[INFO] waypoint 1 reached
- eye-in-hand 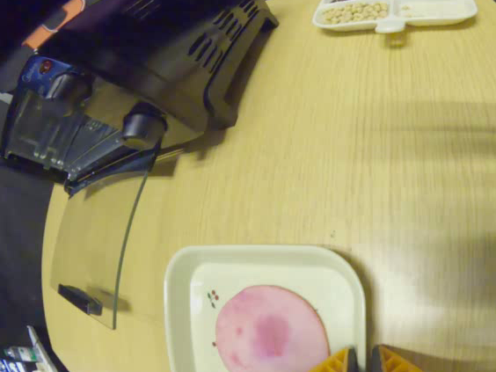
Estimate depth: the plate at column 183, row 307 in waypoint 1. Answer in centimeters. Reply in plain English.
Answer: The depth is 19.0 cm.
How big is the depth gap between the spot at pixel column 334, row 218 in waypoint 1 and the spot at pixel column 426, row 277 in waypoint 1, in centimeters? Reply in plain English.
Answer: It's 4.2 cm deeper.
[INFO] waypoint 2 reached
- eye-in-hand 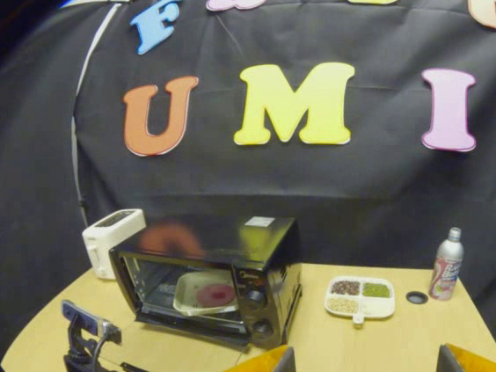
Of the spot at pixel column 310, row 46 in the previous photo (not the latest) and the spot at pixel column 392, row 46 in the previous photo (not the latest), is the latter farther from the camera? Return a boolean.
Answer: False
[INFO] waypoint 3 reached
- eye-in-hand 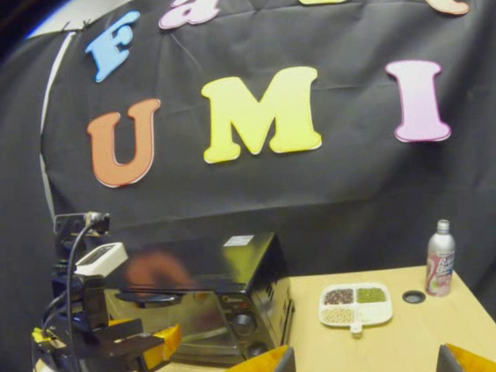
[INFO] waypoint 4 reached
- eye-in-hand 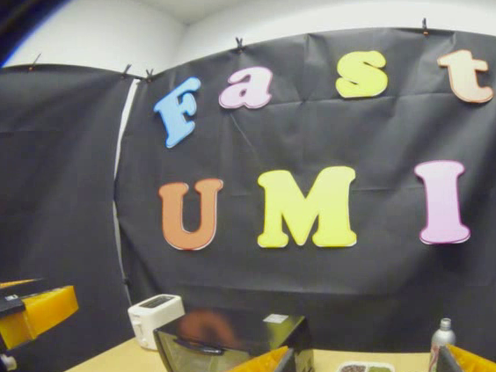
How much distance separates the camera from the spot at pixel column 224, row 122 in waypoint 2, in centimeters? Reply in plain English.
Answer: It's 86.0 cm away.
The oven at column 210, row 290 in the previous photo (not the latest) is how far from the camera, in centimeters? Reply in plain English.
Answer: 37.9 cm.
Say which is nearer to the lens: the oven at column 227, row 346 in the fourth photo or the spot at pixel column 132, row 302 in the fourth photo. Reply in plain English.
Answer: The oven at column 227, row 346 in the fourth photo is closest.
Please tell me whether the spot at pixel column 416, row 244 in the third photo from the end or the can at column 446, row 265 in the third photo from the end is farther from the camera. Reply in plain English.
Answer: Farther: the spot at pixel column 416, row 244 in the third photo from the end
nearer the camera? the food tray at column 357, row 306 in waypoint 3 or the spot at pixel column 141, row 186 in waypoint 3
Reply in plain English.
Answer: The food tray at column 357, row 306 in waypoint 3 is closer.
